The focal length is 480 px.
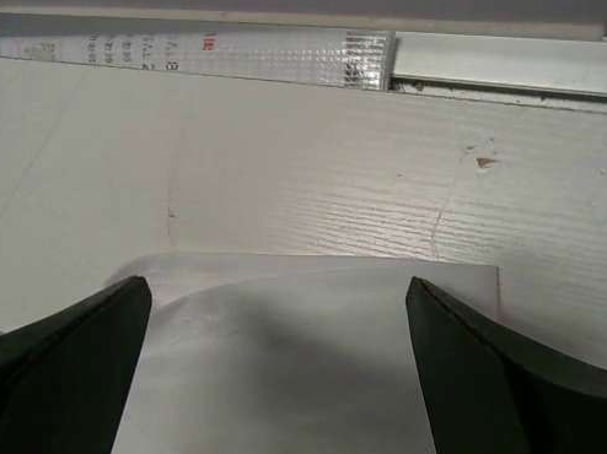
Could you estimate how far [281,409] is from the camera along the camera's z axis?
0.619ft

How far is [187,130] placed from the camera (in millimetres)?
217

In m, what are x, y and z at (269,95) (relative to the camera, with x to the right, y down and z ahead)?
(-0.014, -0.056, 0.204)

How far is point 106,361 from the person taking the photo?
4.50 inches

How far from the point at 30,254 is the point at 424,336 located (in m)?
0.211

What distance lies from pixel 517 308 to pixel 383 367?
0.168 feet

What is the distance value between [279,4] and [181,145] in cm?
7.6

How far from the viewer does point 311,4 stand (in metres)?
0.207

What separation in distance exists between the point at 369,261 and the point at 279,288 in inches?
1.51

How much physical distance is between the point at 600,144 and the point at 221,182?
14.3 cm

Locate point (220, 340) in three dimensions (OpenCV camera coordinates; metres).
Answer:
(-0.035, 0.048, 0.202)

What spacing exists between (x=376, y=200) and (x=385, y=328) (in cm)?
4.8

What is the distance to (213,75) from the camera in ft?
0.718

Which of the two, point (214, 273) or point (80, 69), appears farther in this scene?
point (80, 69)

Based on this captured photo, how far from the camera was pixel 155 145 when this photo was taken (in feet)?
0.733

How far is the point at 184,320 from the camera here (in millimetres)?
209

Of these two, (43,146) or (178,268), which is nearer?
(178,268)

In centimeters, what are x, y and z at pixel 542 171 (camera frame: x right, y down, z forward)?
(8.1, -1.9, 16.3)

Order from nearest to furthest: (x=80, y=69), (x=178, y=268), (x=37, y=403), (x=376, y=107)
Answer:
(x=37, y=403)
(x=376, y=107)
(x=178, y=268)
(x=80, y=69)

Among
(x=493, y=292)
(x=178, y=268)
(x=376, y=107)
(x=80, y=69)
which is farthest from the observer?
(x=80, y=69)

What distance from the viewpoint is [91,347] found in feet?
0.349

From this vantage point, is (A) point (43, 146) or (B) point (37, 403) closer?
(B) point (37, 403)

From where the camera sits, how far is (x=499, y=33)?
0.181m
